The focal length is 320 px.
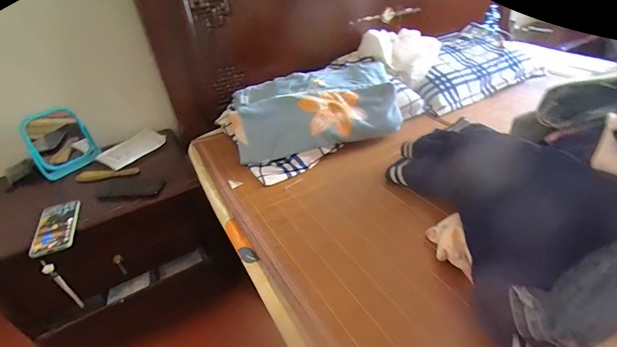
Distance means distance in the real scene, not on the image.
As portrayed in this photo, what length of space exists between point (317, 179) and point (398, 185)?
203mm

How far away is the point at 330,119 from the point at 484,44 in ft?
2.755

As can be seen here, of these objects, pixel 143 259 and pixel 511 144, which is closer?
pixel 511 144

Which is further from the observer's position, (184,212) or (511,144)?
(184,212)

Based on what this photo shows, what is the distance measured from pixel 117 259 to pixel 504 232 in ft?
3.053

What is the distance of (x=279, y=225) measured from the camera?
70.9 centimetres

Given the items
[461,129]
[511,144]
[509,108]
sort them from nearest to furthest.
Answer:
[511,144] → [461,129] → [509,108]

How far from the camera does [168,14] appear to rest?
89.7cm

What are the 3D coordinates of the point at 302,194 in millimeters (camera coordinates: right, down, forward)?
(-14, 51, 789)

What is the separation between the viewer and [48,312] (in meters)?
0.832

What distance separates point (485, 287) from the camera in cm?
50.4

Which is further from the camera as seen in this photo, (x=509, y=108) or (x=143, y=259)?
(x=509, y=108)

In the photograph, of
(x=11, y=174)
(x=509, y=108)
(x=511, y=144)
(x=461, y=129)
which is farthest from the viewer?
(x=509, y=108)

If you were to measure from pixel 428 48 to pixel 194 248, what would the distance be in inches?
41.38

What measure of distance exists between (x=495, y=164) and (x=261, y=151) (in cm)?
57.6

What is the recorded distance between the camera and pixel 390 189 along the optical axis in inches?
30.54

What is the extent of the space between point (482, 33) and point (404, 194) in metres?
1.002

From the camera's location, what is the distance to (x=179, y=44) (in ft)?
3.197

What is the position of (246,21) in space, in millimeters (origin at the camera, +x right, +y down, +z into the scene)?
(-201, -493, 1029)

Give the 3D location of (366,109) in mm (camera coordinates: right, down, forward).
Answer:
(163, -180, 898)

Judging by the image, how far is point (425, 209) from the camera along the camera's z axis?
2.379 feet

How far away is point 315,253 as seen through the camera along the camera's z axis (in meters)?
0.633

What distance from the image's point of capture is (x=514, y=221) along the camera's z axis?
674 millimetres
